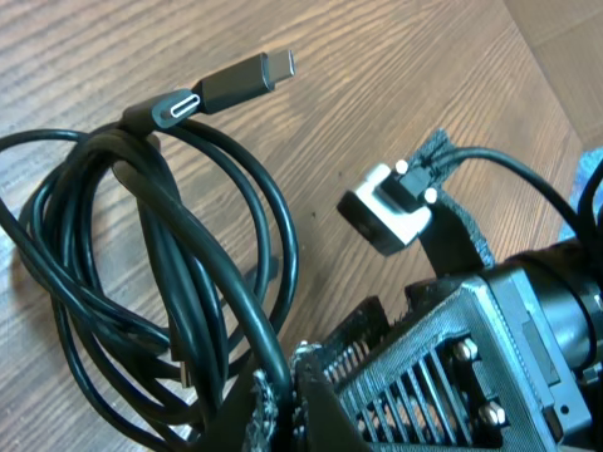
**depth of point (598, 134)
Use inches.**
28.6 in.

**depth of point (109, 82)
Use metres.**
0.244 m.

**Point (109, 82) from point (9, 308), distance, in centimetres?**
14.0 cm.

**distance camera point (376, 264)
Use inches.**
13.7 in.

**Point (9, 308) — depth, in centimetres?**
18.9 cm.

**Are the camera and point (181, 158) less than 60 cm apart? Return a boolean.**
True

